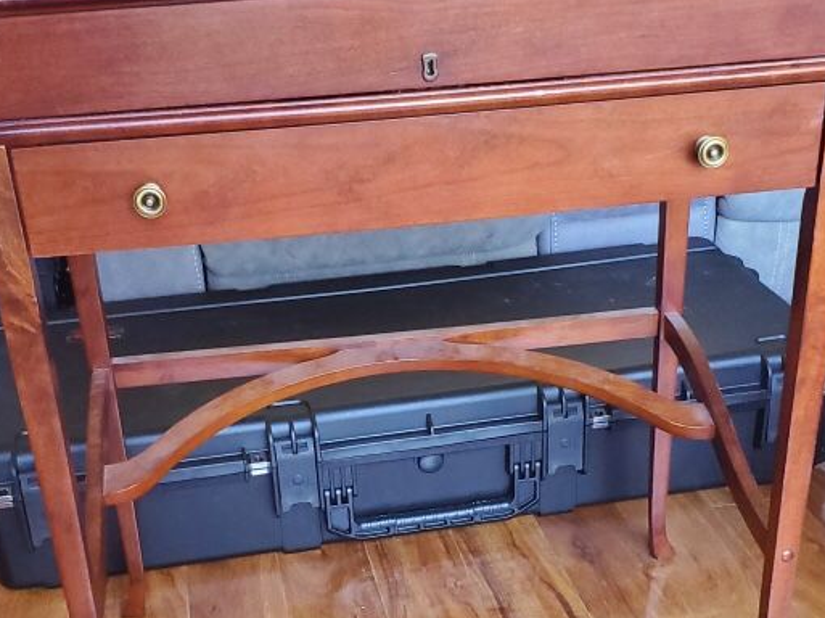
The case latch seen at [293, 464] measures six centimetres across.
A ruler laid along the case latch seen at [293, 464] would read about thirteen centimetres.
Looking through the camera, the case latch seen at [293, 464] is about two hundred forty-four centimetres away.
